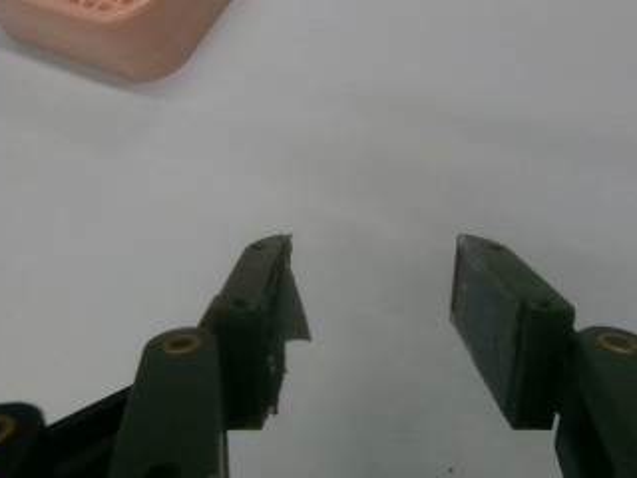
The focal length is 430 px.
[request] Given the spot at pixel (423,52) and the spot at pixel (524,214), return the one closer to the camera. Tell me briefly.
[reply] That would be the spot at pixel (524,214).
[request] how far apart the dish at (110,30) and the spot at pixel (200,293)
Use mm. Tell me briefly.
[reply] Estimated: 123 mm.
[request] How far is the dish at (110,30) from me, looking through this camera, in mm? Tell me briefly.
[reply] I'd estimate 191 mm.
